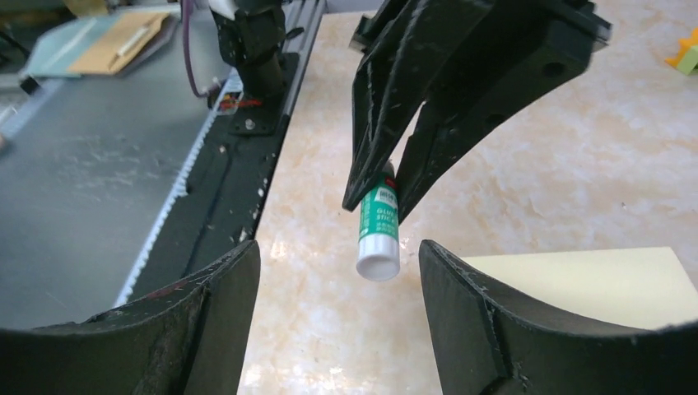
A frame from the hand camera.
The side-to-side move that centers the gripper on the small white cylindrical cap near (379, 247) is 1.7 centimeters to the right.
